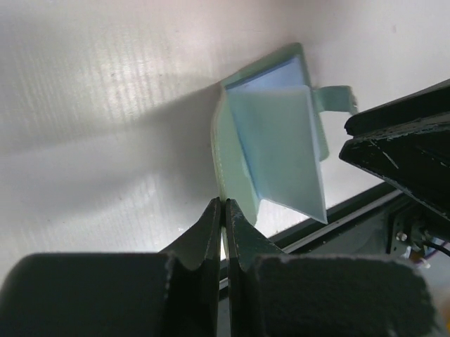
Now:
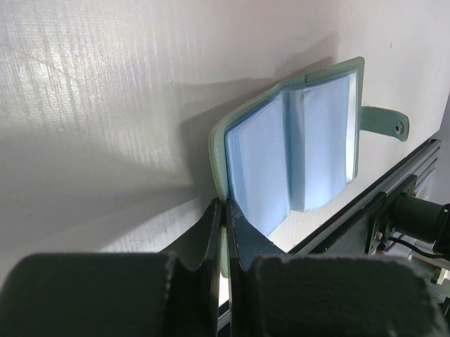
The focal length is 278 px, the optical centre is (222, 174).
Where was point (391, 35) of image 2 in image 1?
[394, 17]
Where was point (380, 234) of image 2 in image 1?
[404, 235]
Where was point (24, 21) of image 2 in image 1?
out of view
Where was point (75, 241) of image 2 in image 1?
[37, 196]
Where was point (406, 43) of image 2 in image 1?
[422, 24]
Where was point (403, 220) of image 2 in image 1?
[437, 222]
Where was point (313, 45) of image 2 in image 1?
[274, 35]
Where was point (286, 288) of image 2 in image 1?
on the gripper
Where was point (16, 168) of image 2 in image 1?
out of view
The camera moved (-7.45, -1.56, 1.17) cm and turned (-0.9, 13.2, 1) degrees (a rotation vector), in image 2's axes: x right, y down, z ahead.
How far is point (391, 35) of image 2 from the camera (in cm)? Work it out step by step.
Match in image 1: (394, 17)
Lens distortion: too large to triangulate
Depth ≈ 27.8 cm
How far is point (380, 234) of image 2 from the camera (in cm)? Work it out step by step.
Match in image 1: (404, 235)
Lens distortion: small
Without the rotation = (404, 235) rotated by (0.9, -13.2, -1) degrees = (324, 222)
Shift in x = 324 - 380 = -56 px
Pixels from centre = 324 - 222 = 102 px
Depth = (focal length · move right - pixels from centre · move ahead) / shift = (278 · (-7.45) - 102 · 1.17) / (-56) = (-2071.1 - 119.34) / (-56) = -2190.44 / (-56) = 39.1 cm
